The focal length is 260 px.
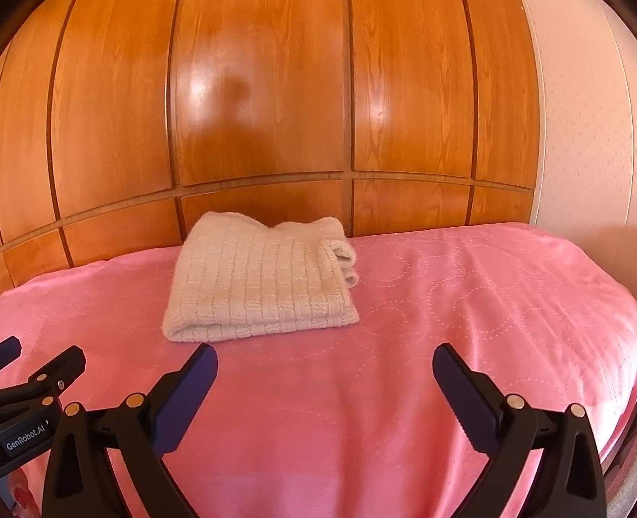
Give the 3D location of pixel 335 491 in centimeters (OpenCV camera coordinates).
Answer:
(1.3, 18.0, 14.3)

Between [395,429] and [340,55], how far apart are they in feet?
1.979

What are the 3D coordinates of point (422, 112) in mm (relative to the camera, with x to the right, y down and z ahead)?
(233, -336, 497)

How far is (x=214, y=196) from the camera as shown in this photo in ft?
1.666

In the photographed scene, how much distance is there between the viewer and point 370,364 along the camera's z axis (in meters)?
0.265

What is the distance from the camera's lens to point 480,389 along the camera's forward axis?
0.229ft

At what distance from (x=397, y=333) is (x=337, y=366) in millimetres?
87

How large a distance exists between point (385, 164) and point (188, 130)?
16.87 inches

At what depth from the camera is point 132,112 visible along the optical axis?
0.374 m

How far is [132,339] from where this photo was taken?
295mm

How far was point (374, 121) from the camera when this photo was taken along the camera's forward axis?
0.496m

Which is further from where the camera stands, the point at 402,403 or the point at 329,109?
the point at 329,109

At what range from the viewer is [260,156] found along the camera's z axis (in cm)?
49.1

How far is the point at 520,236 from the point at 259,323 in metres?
0.697

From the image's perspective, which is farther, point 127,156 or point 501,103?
point 501,103

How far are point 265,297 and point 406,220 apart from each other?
47.0cm

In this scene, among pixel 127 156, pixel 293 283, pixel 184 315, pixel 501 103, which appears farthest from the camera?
pixel 501 103

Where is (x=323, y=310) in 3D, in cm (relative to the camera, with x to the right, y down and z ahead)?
(0.6, 5.8, 29.4)

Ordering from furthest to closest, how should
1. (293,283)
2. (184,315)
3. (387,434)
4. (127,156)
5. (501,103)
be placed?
(501,103)
(127,156)
(293,283)
(184,315)
(387,434)

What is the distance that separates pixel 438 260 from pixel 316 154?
0.321 metres

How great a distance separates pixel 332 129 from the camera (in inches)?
19.38

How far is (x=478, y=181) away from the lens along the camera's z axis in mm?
630

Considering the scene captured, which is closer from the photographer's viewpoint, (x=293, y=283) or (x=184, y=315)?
(x=184, y=315)
